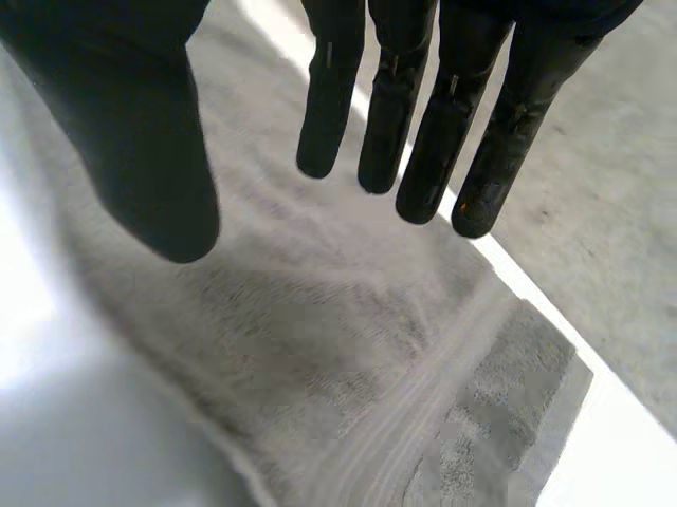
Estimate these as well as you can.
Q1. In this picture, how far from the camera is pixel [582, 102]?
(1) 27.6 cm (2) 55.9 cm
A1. (2) 55.9 cm

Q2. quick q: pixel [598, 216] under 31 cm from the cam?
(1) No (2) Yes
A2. (1) No

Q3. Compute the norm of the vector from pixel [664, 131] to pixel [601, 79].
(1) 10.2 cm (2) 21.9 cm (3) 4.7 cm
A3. (1) 10.2 cm

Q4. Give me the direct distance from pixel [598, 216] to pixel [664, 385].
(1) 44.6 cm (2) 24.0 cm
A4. (2) 24.0 cm

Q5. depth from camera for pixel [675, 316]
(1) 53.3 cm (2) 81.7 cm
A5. (1) 53.3 cm

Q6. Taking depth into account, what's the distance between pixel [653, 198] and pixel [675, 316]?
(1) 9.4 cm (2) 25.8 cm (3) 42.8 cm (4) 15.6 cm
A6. (4) 15.6 cm

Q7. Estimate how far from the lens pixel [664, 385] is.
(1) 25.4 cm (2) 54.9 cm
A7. (2) 54.9 cm

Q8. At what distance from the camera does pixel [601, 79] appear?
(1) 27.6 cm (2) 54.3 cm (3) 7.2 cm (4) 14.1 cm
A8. (2) 54.3 cm

